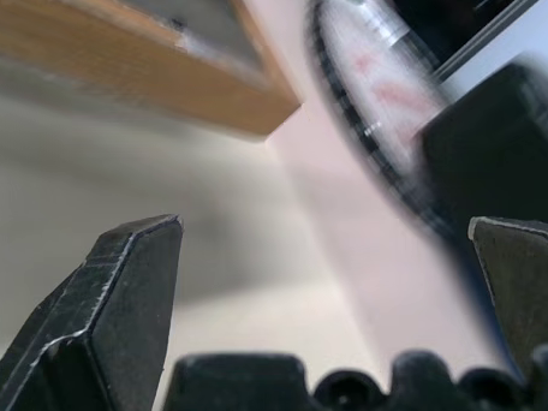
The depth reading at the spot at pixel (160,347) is eighty-six millimetres.
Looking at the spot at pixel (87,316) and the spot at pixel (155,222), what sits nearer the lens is the spot at pixel (87,316).
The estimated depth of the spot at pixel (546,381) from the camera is forty-seven millimetres.
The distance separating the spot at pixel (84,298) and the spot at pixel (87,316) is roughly four millimetres.
